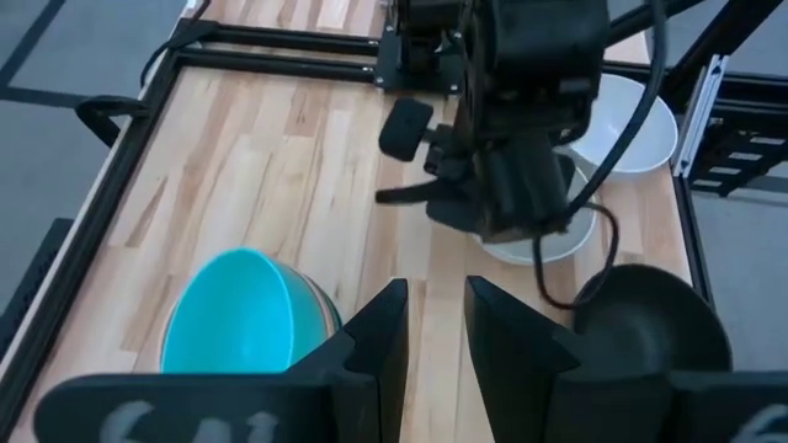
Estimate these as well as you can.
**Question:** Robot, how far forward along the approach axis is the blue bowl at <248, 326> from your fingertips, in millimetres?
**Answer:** ~178 millimetres.

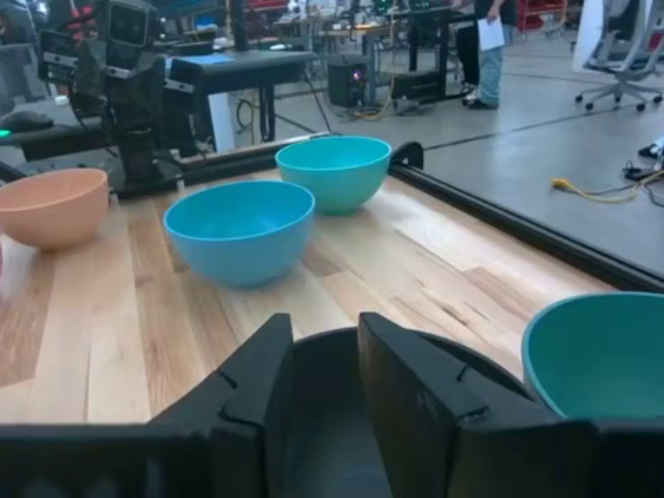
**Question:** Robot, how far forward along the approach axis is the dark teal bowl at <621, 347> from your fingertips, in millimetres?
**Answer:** ~141 millimetres.

